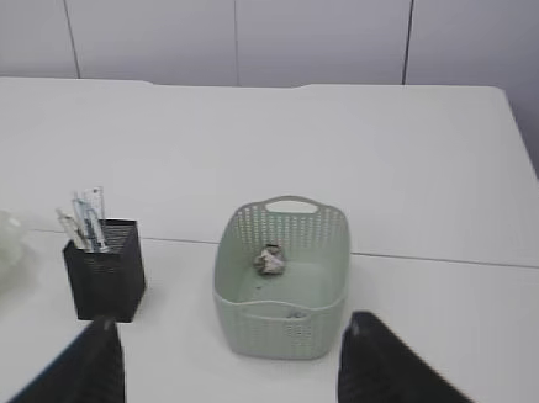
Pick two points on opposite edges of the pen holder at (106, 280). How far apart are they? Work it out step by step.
Physical size ≈ 9.3 cm
Opposite edges: (69, 278), (142, 267)
Size in the image = √((142 - 69)² + (278 - 267)²) = 74 px
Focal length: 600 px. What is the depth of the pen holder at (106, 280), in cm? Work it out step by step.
Distance = focal length × physical size / size in the image = 600 × 9.3 / 74 = 75.4 cm
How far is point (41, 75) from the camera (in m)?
1.56
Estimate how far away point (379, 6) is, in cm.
131.7
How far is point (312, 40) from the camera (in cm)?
138.4
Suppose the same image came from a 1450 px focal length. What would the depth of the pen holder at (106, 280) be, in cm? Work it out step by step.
Distance = focal length × physical size / size in the image = 1450 × 9.3 / 74 = 182.2 cm
